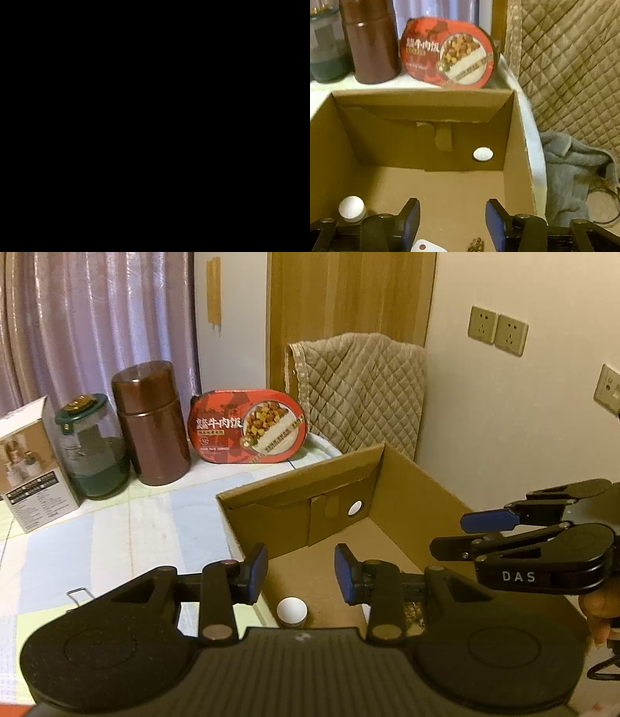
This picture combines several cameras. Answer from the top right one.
is the spot at (565,14) more distant from the lens than the white-capped bottle near (351,207)
Yes
The open cardboard box near (418,110) is how far from the camera?
27.9 centimeters
Need depth of the spot at (477,115) from the camera.
27.9 centimeters
Depth check: is the spot at (436,97) in front of the spot at (529,231) from the camera's point of view?
No
How far off is the white remote near (424,251) from whoever took this picture?
24.8 centimeters
